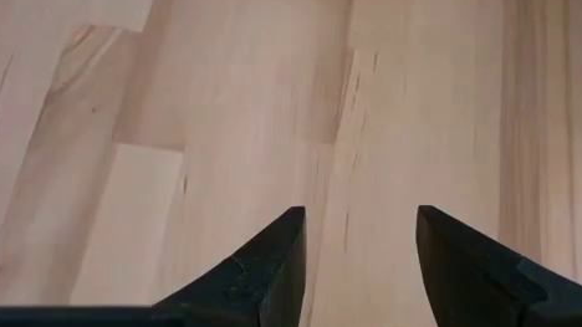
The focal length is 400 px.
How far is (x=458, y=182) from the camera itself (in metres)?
0.254

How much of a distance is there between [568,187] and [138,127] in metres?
0.284

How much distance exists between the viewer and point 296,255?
8.4 cm

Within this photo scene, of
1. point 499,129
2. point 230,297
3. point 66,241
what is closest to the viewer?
point 230,297

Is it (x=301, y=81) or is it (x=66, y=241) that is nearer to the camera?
(x=66, y=241)

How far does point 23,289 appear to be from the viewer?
0.235m

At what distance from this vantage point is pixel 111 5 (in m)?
0.283

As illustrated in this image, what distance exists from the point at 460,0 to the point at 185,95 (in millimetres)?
213

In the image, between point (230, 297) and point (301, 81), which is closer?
point (230, 297)

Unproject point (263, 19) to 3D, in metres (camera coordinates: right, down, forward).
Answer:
(-0.019, -0.101, 0.283)

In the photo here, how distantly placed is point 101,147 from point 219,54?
0.311 feet

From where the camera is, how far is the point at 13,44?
0.899ft

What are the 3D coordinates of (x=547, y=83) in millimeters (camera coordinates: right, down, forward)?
(187, -58, 274)

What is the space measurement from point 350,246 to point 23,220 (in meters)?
0.189

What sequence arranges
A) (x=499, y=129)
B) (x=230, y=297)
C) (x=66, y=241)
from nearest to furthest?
1. (x=230, y=297)
2. (x=66, y=241)
3. (x=499, y=129)

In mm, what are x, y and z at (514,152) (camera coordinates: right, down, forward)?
(152, -7, 260)

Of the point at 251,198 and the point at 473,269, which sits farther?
the point at 251,198

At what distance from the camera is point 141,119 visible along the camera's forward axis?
0.860 feet

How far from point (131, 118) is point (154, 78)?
3.0 centimetres

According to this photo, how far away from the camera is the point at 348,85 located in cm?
27.1

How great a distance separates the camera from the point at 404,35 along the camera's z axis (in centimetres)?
28.2

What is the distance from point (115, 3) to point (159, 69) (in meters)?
0.060

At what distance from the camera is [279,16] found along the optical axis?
0.932ft
